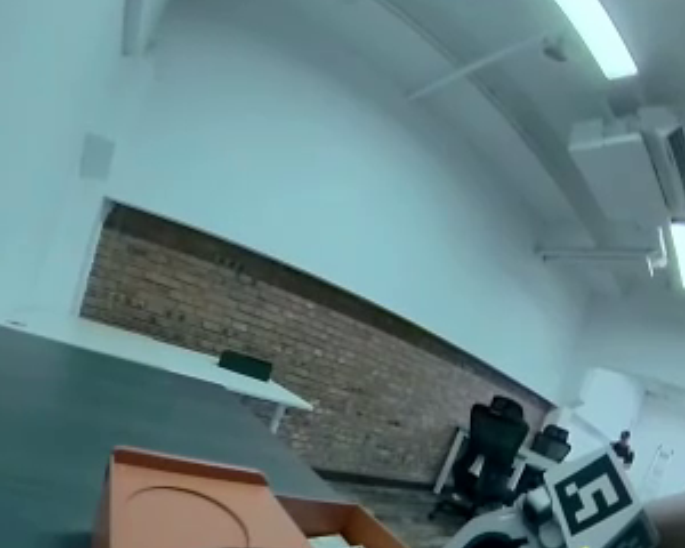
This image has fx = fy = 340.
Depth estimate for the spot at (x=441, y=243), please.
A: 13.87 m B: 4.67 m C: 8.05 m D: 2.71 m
D
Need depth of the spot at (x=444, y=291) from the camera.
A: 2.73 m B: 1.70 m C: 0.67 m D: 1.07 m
A
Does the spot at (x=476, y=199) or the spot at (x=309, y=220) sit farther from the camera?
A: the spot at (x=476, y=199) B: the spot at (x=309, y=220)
A
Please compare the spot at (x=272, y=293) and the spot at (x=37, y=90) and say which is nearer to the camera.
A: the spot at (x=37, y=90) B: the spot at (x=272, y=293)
A
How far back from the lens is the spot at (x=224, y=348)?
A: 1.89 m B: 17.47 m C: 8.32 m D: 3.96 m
A
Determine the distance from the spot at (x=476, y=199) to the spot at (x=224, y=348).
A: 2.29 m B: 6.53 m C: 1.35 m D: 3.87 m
A
